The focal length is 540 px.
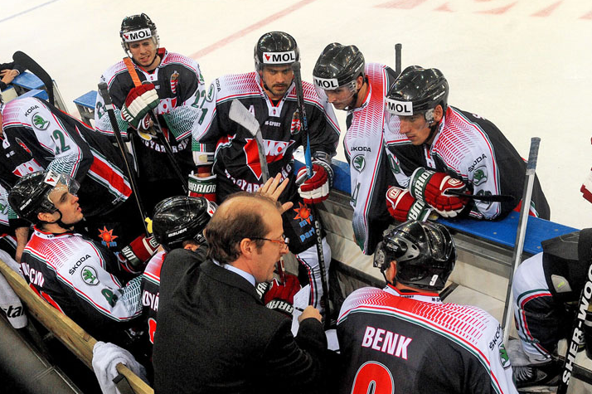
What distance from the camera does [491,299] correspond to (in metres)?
2.67

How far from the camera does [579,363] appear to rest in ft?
7.67

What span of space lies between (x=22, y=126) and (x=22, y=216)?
103cm

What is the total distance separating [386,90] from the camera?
2.99 m

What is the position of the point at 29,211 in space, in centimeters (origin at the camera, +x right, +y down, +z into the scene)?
(-122, 7, 257)

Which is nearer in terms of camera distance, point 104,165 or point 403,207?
point 403,207

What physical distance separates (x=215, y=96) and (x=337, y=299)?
1.51 m

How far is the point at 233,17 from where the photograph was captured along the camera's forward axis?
26.8ft

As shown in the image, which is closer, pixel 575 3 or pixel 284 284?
pixel 284 284

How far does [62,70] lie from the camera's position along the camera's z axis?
8032mm

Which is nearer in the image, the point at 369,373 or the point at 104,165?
the point at 369,373

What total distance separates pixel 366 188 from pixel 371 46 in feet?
12.7

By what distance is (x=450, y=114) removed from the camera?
2525 mm

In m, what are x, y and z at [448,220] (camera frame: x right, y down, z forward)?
(0.72, 0.11, 2.53)

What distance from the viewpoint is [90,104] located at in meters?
5.50

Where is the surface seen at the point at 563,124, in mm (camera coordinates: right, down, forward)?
(2080, -567, 4101)

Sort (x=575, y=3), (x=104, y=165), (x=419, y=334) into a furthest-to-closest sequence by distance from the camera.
1. (x=575, y=3)
2. (x=104, y=165)
3. (x=419, y=334)

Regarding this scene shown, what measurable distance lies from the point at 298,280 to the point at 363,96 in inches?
41.5

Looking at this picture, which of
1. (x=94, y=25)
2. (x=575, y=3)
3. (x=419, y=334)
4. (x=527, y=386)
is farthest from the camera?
(x=94, y=25)

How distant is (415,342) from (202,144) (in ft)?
7.03

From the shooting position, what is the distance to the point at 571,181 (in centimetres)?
352

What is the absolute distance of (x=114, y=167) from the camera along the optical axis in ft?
12.2

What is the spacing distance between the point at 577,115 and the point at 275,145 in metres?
2.50
